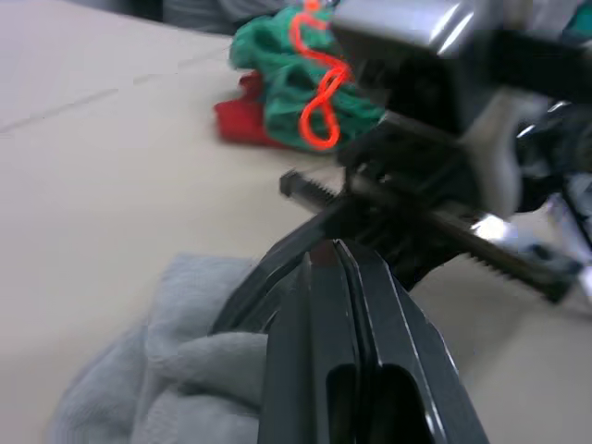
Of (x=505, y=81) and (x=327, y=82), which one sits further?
(x=327, y=82)

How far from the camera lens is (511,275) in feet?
0.36

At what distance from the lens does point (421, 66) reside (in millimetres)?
91

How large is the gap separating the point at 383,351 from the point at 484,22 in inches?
3.13

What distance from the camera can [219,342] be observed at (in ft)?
0.28

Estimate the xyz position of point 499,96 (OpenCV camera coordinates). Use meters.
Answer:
(0.060, -0.037, 0.105)

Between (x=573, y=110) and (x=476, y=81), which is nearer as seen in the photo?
(x=476, y=81)

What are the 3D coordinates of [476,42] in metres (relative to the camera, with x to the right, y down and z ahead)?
(0.044, -0.043, 0.086)

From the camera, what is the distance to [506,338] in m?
0.17

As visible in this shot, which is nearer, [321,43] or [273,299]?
[273,299]

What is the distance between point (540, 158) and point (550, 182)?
0.045ft

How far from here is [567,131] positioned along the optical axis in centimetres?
12.8

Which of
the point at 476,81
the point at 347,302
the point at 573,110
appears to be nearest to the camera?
the point at 347,302

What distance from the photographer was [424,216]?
122 mm

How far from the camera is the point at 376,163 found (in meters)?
0.13

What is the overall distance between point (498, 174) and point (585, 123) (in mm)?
40

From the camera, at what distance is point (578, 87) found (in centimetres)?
8.7

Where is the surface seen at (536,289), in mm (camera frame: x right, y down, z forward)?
(72, 20, 107)

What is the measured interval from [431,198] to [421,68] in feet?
0.15

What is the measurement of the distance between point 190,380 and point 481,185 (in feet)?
0.36

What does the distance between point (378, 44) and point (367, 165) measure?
0.154 ft

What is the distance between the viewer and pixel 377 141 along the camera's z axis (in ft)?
0.44

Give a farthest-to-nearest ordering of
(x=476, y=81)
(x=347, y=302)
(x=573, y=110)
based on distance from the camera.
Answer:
(x=573, y=110)
(x=476, y=81)
(x=347, y=302)
